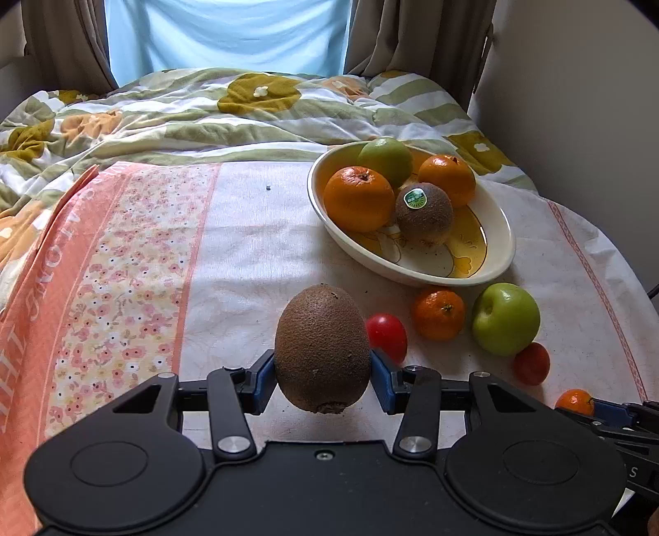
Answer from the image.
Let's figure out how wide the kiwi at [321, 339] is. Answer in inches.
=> 1.6 inches
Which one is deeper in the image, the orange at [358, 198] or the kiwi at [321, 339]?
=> the orange
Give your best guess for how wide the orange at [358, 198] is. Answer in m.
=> 0.059 meters
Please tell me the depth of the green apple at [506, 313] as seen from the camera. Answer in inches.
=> 7.3 inches
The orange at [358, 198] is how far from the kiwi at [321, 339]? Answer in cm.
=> 14.2 centimeters
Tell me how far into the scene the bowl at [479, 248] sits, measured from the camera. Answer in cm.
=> 27.3 centimeters
